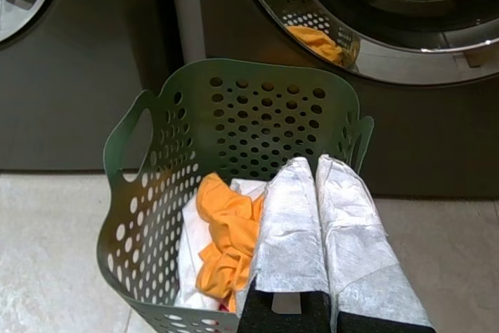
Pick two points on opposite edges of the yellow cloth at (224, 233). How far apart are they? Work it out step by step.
Real size ~ 16.5 cm
Opposite edges: (215, 297), (231, 190)
Apparent size = sqrt((231 - 215)**2 + (297 - 190)**2) = 108 px
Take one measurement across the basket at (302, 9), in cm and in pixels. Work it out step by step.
Real size ~ 5.1 cm
Opposite edges: (285, 26), (313, 0)
Apparent size = sqrt((313 - 285)**2 + (26 - 0)**2) = 38 px
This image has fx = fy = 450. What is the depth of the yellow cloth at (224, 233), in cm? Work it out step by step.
Distance = focal length * real size / apparent size = 450 * 16.5 / 108 = 68.8 cm
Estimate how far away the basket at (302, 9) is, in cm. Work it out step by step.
Distance = focal length * real size / apparent size = 450 * 5.1 / 38 = 60.4 cm
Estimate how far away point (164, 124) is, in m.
0.633
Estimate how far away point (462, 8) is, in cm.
61.7
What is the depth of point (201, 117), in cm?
72.8
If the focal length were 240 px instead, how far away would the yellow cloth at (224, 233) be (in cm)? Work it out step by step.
Distance = focal length * real size / apparent size = 240 * 16.5 / 108 = 36.7 cm
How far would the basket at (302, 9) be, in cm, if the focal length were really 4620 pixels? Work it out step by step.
Distance = focal length * real size / apparent size = 4620 * 5.1 / 38 = 620.1 cm
